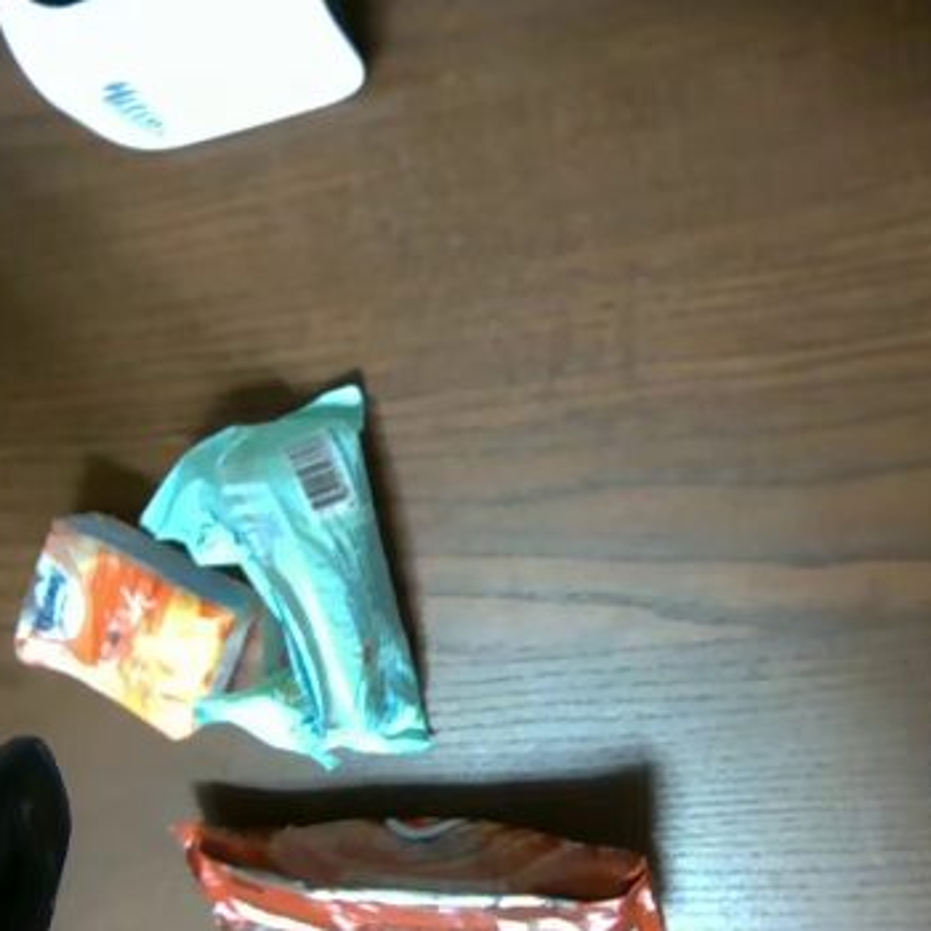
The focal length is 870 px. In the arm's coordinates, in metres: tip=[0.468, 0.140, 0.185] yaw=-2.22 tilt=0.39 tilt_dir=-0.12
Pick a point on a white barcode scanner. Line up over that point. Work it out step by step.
White barcode scanner: pixel (171, 70)
Where the gripper would land: (597, 528)
Gap right in the image ≈ -0.119 m
Gap up in the image ≈ 0.135 m
Image right, in the arm's axes = (cos(yaw), sin(yaw)) = (cos(-2.22), sin(-2.22)) = (-0.605, -0.797)
Image up, in the arm's axes = (-sin(yaw), cos(yaw)) = (0.797, -0.605)
Move = gap right × image right + gap up × image up = -0.119 × (-0.605, -0.797) + 0.135 × (0.797, -0.605) = (0.180, 0.013) m
New position = tip + move = (0.468, 0.140) + (0.180, 0.013) = (0.648, 0.153) m
Length of the move = √(0.180² + 0.013²) = 0.180 m
Lined up before moving (within 0.02 m)? 0.180 ≥ 0.02, so no
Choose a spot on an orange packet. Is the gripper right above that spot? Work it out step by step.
Orange packet: pixel (136, 621)
Where the gripper would land: (597, 528)
Gap right in the image ≈ -0.146 m
Gap up in the image ≈ -0.032 m
Image right, in the arm's axes = (cos(yaw), sin(yaw)) = (cos(-2.22), sin(-2.22)) = (-0.605, -0.797)
Image up, in the arm's axes = (-sin(yaw), cos(yaw)) = (0.797, -0.605)
Move = gap right × image right + gap up × image up = -0.146 × (-0.605, -0.797) + (-0.032) × (0.797, -0.605) = (0.063, 0.136) m
New position = tip + move = (0.468, 0.140) + (0.063, 0.136) = (0.531, 0.276) m
Length of the move = √(0.063² + 0.136²) = 0.150 m
Lined up (within 0.02 m)? 0.150 ≥ 0.02, so no
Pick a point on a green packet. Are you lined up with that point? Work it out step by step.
Green packet: pixel (264, 504)
Where the gripper would land: (597, 528)
Gap right in the image ≈ -0.096 m
Gap up in the image ≈ 0.010 m
Image right, in the arm's axes = (cos(yaw), sin(yaw)) = (cos(-2.22), sin(-2.22)) = (-0.605, -0.797)
Image up, in the arm's axes = (-sin(yaw), cos(yaw)) = (0.797, -0.605)
Move = gap right × image right + gap up × image up = -0.096 × (-0.605, -0.797) + 0.010 × (0.797, -0.605) = (0.066, 0.070) m
New position = tip + move = (0.468, 0.140) + (0.066, 0.070) = (0.534, 0.210) m
Length of the move = √(0.066² + 0.070²) = 0.096 m
Lined up (within 0.02 m)? 0.096 ≥ 0.02, so no
